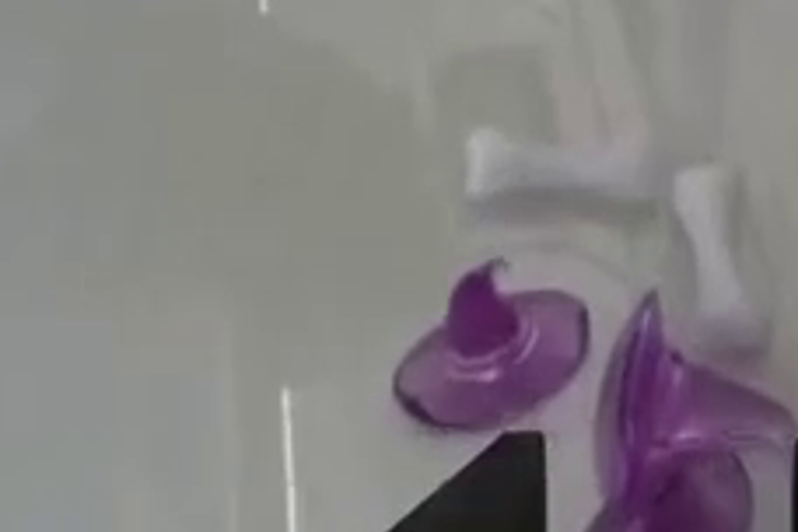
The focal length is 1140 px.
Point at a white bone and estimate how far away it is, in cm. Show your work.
Position in the image: (603, 173)
Opposite edges: (466, 164), (652, 168)
Size in the image = √((652 - 466)² + (168 - 164)²) = 186 px
Physical size ≈ 2.4 cm
Distance = focal length × physical size / size in the image = 1140 × 2.4 / 186 = 14.7 cm
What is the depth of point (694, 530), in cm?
12.5
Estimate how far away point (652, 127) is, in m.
0.152
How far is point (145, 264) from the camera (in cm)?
14.5
